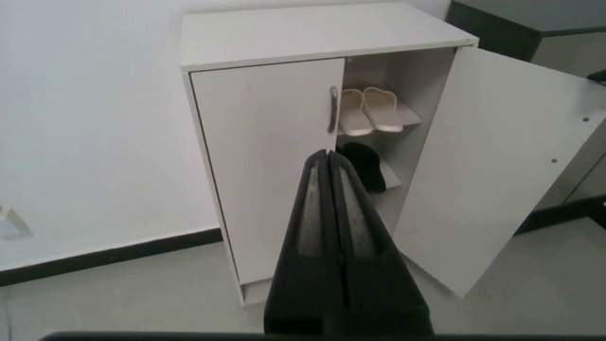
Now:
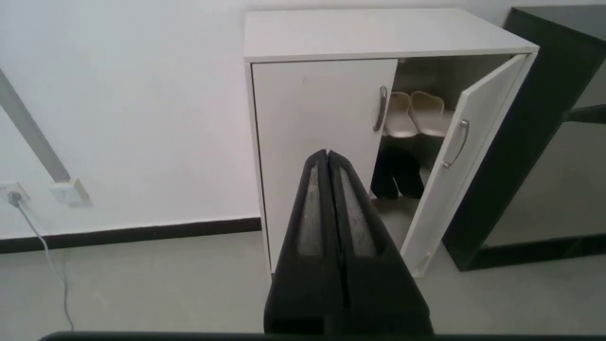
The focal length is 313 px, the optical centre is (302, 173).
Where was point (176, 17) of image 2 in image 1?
[106, 24]
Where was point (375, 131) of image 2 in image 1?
[329, 132]
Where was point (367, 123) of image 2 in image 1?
[321, 125]
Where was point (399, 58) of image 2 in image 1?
[345, 57]
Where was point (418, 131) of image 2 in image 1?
[374, 127]
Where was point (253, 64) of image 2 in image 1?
[191, 73]
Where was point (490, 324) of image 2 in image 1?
[458, 306]
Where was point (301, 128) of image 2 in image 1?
[252, 135]
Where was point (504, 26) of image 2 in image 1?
[445, 19]
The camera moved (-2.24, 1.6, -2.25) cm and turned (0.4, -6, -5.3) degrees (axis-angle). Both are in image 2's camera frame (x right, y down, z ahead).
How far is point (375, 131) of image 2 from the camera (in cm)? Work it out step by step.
Same point in image 1: (329, 132)
Lens distortion: small
With the camera's turn undone = (329, 132) rotated by (-0.4, 6, 5.3) degrees = (366, 138)
Disparity in x = 366 - 375 = -9 px, too small to triangulate
Depth by eye ≈ 62.2 cm
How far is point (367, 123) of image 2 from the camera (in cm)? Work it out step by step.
Same point in image 1: (321, 125)
Lens distortion: small
With the camera's turn undone = (321, 125) rotated by (-0.4, 6, 5.3) degrees = (358, 130)
Disparity in x = 358 - 367 = -9 px, too small to triangulate
Depth by eye ≈ 61.4 cm
